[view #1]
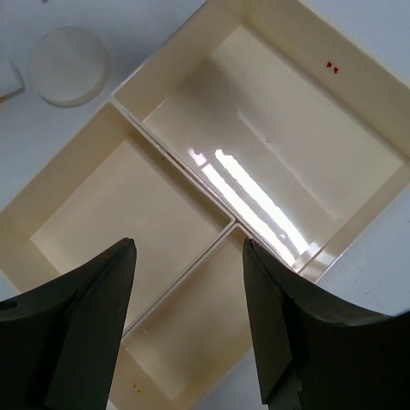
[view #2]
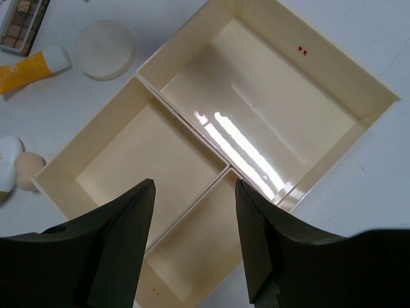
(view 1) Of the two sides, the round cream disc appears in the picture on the left.
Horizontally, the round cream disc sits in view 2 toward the left.
